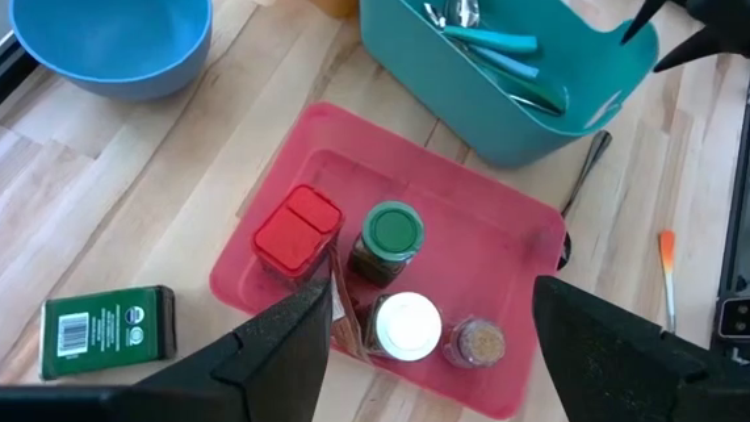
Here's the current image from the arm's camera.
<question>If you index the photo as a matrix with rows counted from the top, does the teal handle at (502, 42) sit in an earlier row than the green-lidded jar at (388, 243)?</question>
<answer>yes</answer>
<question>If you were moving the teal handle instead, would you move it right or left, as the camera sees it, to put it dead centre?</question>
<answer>left</answer>
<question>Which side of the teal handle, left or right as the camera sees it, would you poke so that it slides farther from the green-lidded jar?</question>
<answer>left</answer>
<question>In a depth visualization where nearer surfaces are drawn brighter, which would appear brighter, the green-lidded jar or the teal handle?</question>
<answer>the green-lidded jar</answer>
